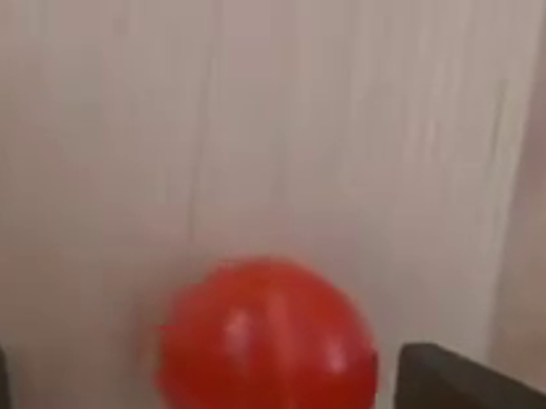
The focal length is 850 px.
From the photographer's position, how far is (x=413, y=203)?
0.391ft

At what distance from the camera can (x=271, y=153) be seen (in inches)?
4.37

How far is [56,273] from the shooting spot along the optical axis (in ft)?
0.328

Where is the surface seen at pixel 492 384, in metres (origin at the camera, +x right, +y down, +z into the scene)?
(0.023, 0.019, 0.096)

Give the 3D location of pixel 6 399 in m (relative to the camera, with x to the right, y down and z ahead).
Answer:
(-0.032, 0.023, 0.097)

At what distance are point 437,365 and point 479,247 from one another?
0.028 m

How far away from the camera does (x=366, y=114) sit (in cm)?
11.6

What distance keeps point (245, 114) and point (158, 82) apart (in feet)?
0.039

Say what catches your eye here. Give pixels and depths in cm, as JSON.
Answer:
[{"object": "small red cherry", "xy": [263, 363], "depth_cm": 9.5}]

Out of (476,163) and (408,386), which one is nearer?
(408,386)

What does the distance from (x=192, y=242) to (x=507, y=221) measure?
1.78 inches

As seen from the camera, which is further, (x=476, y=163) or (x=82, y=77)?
(x=476, y=163)

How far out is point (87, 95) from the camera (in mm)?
102

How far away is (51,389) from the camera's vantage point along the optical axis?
100 millimetres

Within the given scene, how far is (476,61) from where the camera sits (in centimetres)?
12.3

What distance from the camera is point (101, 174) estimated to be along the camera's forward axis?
102mm
